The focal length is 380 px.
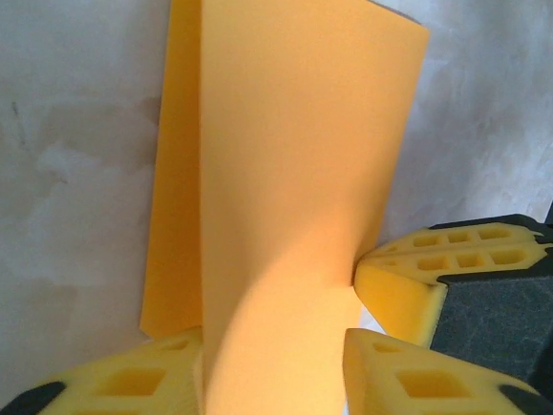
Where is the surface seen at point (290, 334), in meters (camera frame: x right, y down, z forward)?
(0.005, 0.045, 0.133)

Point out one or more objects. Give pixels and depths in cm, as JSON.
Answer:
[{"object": "paper", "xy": [293, 168], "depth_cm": 11.3}]

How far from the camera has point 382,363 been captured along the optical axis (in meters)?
0.072

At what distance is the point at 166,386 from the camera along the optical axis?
0.064 meters

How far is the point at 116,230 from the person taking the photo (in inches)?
3.40

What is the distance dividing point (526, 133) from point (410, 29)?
5.95 inches

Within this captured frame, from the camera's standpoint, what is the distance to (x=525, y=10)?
0.192 m

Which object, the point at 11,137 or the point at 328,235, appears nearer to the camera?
the point at 11,137

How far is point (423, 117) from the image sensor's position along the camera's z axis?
156 millimetres

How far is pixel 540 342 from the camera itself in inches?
4.45

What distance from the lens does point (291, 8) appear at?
3.95 inches

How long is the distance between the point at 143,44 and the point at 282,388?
12.2cm

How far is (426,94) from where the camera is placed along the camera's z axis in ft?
0.503

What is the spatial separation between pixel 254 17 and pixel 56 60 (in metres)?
0.047

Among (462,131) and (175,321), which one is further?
(462,131)

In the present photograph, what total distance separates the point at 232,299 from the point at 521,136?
0.219 m

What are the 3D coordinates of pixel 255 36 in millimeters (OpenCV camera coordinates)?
(-5, -43, 95)

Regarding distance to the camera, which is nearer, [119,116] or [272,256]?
[119,116]
